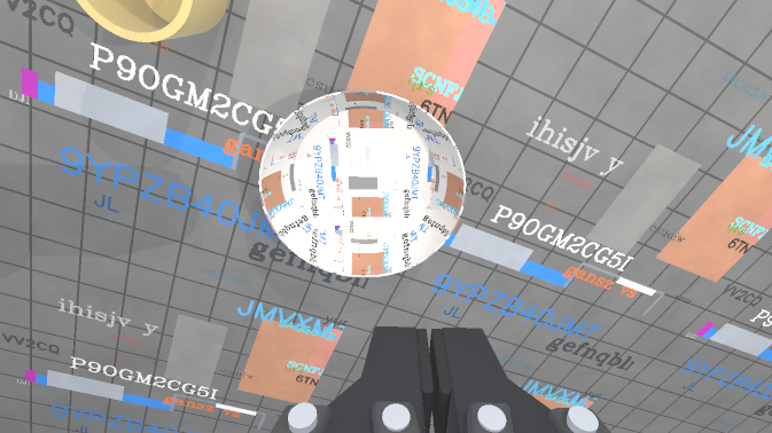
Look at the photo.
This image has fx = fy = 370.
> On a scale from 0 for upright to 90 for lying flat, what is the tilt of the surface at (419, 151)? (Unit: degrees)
Around 90 deg
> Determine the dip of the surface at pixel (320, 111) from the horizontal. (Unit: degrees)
Around 56 deg
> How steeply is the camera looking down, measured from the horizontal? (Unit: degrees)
Around 61 deg
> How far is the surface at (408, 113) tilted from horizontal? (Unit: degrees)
Around 56 deg
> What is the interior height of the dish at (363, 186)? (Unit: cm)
Around 2.7 cm
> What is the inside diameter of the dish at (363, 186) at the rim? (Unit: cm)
Around 13.5 cm
